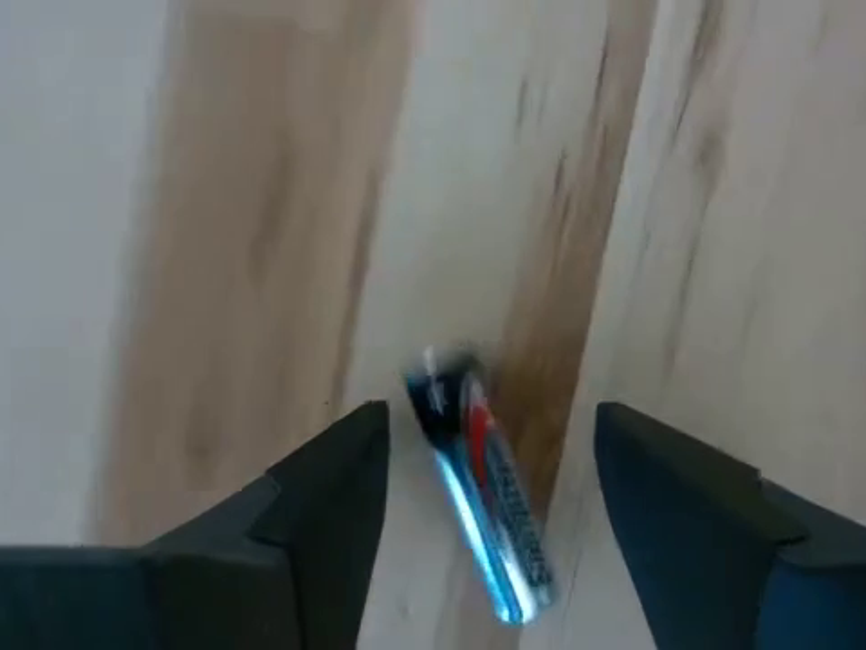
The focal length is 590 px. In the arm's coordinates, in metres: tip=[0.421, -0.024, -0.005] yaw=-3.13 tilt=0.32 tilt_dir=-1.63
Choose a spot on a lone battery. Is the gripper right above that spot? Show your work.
Lone battery: pixel (480, 515)
Spot straight below the gripper: (501, 432)
Gap right in the image ≈ -0.004 m
Gap up in the image ≈ -0.013 m
Image right, in the arm's axes = (cos(yaw), sin(yaw)) = (cos(-3.13), sin(-3.13)) = (-1.000, -0.012)
Image up, in the arm's axes = (-sin(yaw), cos(yaw)) = (0.012, -1.000)
Move = gap right * image right + gap up * image up = -0.004 * (-1.000, -0.012) + (-0.013) * (0.012, -1.000) = (0.004, 0.013) m
New position = tip + move = (0.421, -0.024) + (0.004, 0.013) = (0.425, -0.011) m
Length of the move = sqrt(0.004^2 + 0.013^2) = 0.014 m
Lined up (within 0.02 m)? 0.014 < 0.02, so yes
